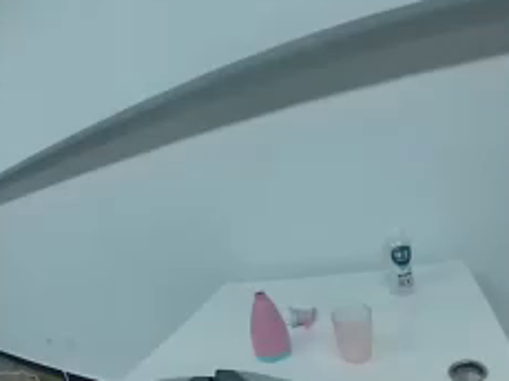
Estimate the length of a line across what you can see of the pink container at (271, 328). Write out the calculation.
True size ~ 14.9 cm
Edge pixels: (262, 290), (274, 360)
Apparent size = sqrt((274 - 262)**2 + (360 - 290)**2) = 71 px
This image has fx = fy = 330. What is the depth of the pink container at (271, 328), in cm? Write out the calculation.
Depth = focal length * true size / apparent size = 330 * 14.9 / 71 = 69.3 cm
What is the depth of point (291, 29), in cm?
83.2
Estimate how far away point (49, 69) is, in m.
1.348
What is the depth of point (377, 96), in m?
0.893
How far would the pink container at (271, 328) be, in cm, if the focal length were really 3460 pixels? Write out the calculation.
Depth = focal length * true size / apparent size = 3460 * 14.9 / 71 = 726.1 cm
